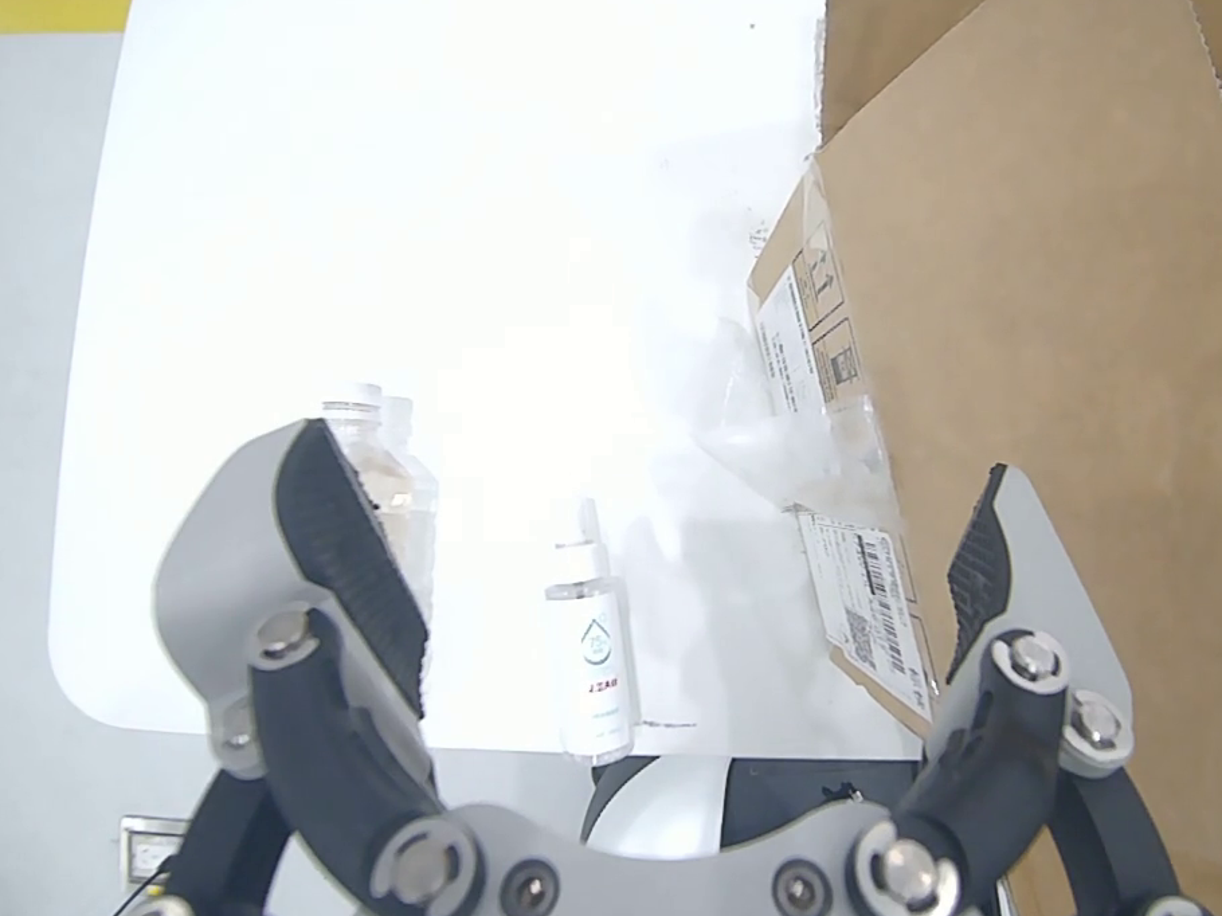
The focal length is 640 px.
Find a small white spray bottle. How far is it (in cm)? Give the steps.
Location: (587, 618)
Endpoints: (570, 509), (604, 764)
Apparent span = √((604 - 570)² + (764 - 509)²) = 257 px
True span ≈ 13.5 cm
Depth = focal length · true span / apparent span = 640 · 13.5 / 257 = 33.6 cm
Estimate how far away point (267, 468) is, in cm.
9.3
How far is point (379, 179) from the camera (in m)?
0.382
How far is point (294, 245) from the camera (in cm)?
37.6
